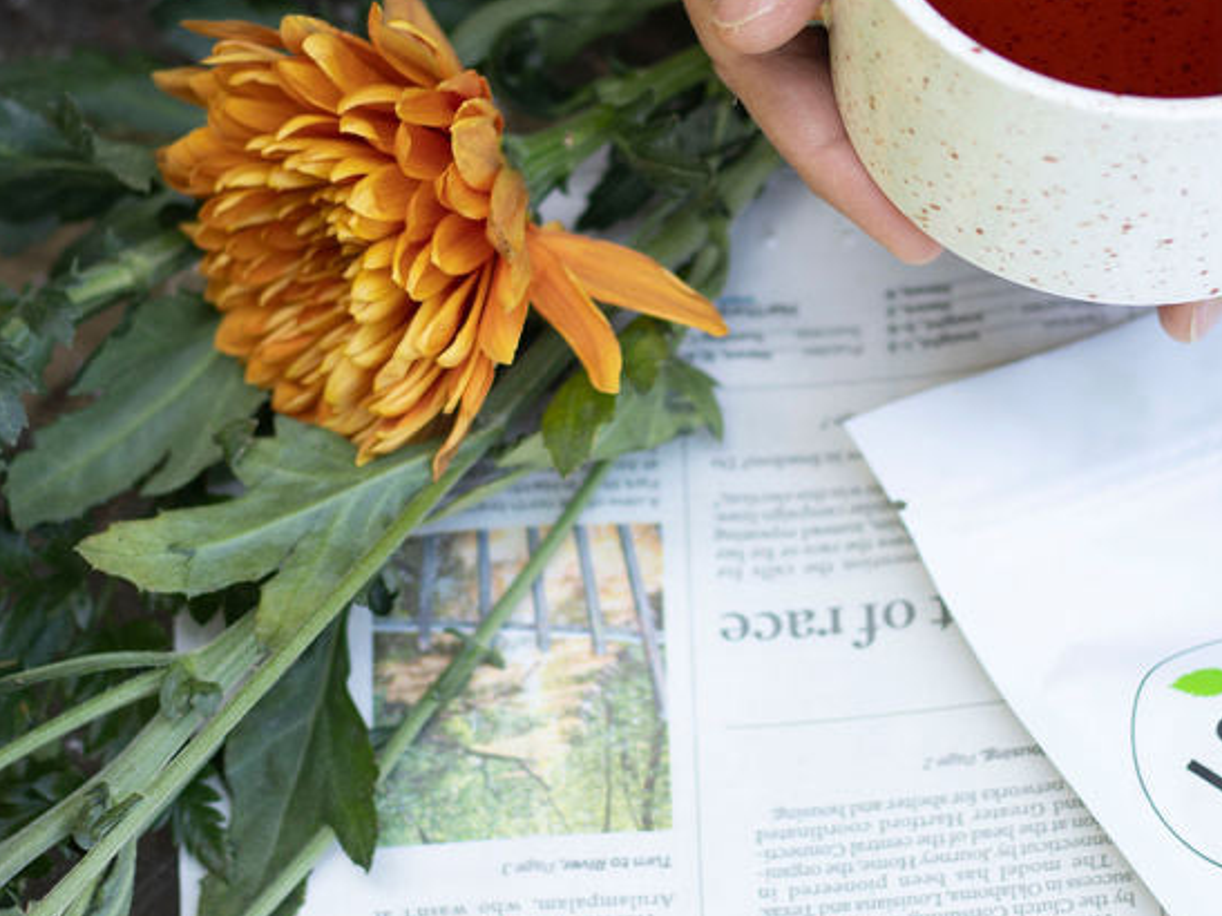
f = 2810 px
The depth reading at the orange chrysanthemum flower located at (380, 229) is 51.1cm.
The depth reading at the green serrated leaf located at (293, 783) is 54.3cm.
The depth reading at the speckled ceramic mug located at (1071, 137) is 44.4cm.
